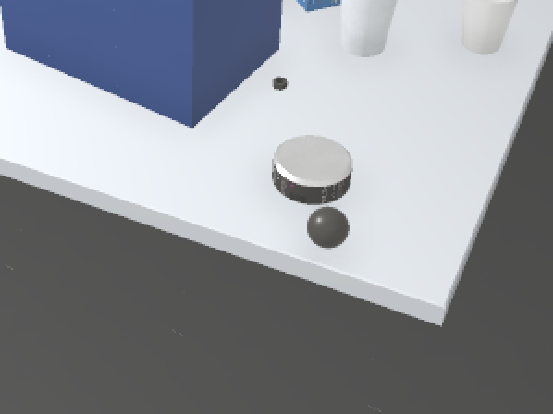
Is the camera closer to the cup at (368, 0) than to the ball at (328, 228)?
no
Estimate the distance between the camera and the spot at pixel (296, 37). Reply in plain English.
141 cm, roughly.
Say the depth of the spot at pixel (176, 48). Reply in plain English.
Maybe 120 cm.
Any idea how far the ball at (328, 228) is from the cup at (368, 0)? Reply in plain English.
About 36 cm, straight-line.
